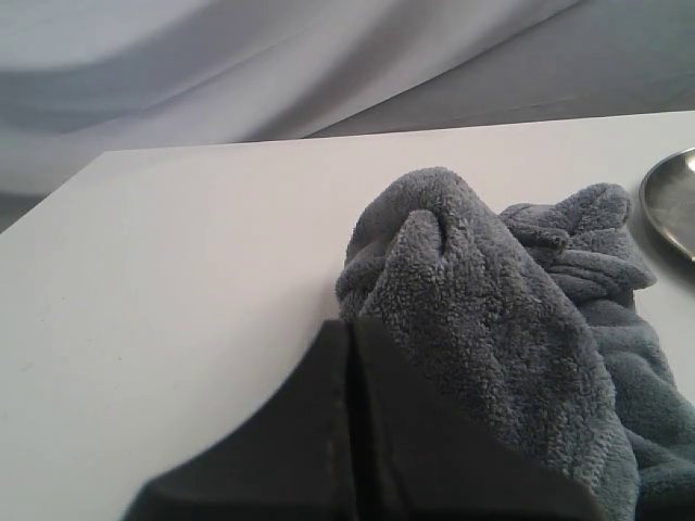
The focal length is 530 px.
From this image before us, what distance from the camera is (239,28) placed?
1.049m

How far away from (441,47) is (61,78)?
0.810 metres

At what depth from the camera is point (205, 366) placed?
38.1cm

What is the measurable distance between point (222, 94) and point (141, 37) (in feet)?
0.613

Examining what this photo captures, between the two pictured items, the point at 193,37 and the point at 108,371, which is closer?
the point at 108,371

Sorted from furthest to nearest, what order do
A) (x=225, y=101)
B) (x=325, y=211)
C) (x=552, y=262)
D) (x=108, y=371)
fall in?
(x=225, y=101), (x=325, y=211), (x=108, y=371), (x=552, y=262)

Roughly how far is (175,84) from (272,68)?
22.1 centimetres

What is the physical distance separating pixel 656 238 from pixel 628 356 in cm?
18.6

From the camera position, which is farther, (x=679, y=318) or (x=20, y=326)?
(x=20, y=326)

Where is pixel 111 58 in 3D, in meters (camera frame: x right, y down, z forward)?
(-0.486, -0.371, 1.121)

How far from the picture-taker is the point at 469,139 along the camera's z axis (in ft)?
2.072

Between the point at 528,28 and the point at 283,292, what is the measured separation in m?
0.783

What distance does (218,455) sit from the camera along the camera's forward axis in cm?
6.5

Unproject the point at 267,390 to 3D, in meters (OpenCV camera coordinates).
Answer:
(-0.051, 0.102, 0.354)

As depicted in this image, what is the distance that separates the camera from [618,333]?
0.957 feet

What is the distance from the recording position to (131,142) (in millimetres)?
1243

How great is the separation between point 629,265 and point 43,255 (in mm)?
529

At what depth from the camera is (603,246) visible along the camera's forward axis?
1.121ft

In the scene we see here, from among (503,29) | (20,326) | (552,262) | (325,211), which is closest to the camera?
(552,262)

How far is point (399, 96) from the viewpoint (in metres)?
1.084

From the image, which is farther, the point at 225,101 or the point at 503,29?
the point at 225,101

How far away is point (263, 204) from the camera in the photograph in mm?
573

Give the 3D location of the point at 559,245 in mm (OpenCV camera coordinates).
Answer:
(129, 6, 323)
